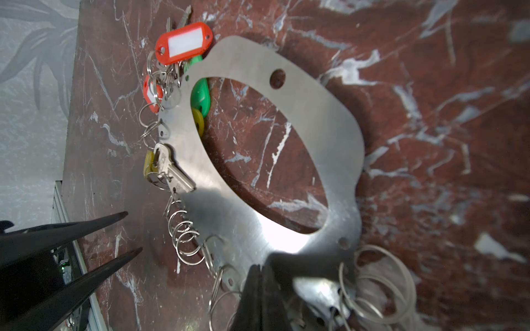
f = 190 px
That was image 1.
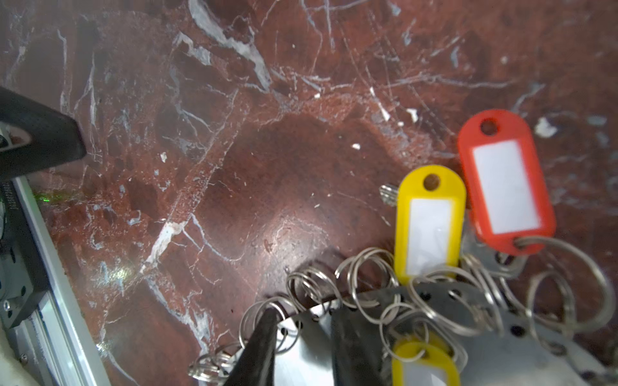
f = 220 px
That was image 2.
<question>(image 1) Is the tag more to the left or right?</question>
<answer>Left.</answer>
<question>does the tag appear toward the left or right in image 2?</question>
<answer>Right.</answer>
